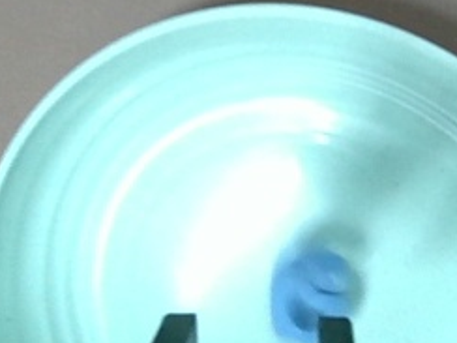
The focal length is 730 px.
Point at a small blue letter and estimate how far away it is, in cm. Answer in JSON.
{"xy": [309, 293], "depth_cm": 22.5}
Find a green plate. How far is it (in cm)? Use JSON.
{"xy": [70, 210], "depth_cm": 23.8}
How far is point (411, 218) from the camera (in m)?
0.218
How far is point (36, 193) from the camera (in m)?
0.231
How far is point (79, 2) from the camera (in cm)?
23.7
